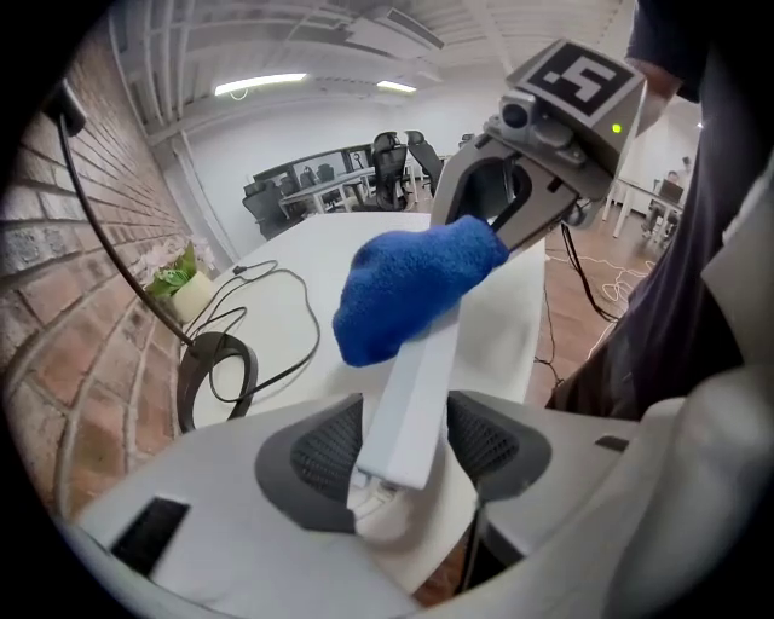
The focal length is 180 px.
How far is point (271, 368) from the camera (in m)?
0.17
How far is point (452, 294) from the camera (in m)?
0.09
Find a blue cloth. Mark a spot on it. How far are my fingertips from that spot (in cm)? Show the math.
Where the fingertips would meet: at (414, 386), depth ≈ 11.0 cm
Blue cloth: at (406, 278), depth ≈ 8.3 cm
Forward = object depth - fingertip depth = 8.3 - 11.0 = -2.7 cm
Right of the fingertips ≈ -0.6 cm
Down from the fingertips ≈ -6.4 cm
Distance = sqrt(forward^2 + right^2 + down^2) = sqrt((-2.7)^2 + (-0.6)^2 + (-6.4)^2) = 7.0 cm
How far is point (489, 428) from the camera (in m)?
0.06
